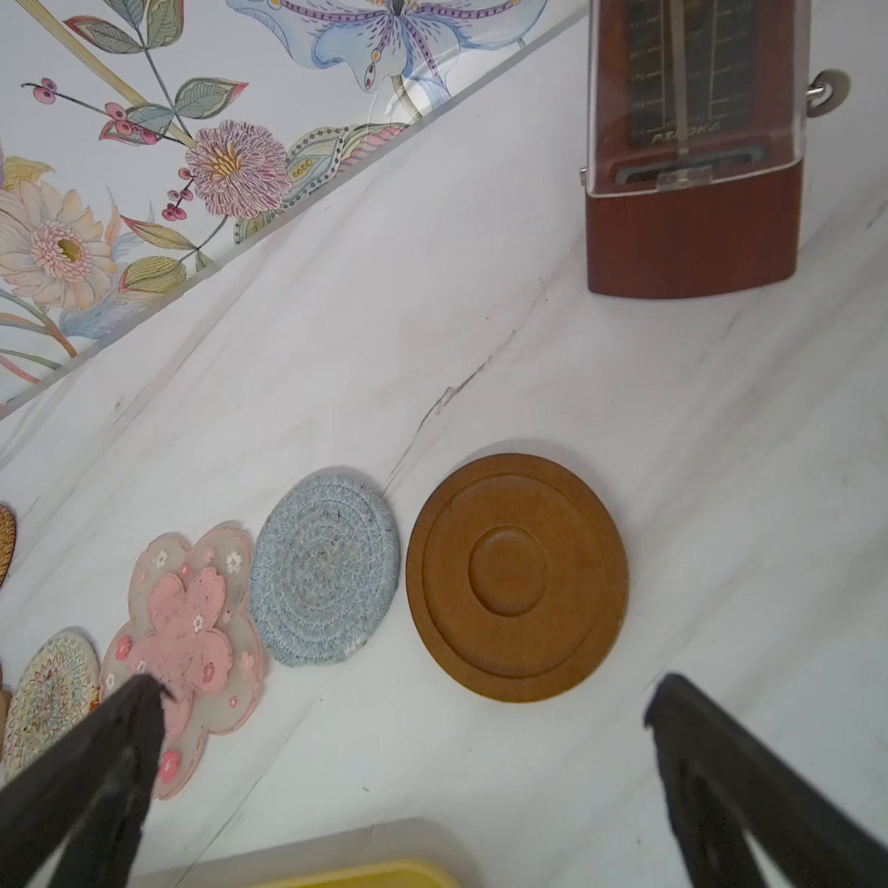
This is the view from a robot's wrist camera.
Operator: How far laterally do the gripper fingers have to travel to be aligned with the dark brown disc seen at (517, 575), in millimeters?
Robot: 60 to the right
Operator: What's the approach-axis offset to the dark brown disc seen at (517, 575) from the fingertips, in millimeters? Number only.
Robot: 122
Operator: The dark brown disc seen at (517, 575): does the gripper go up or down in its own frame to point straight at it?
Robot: down
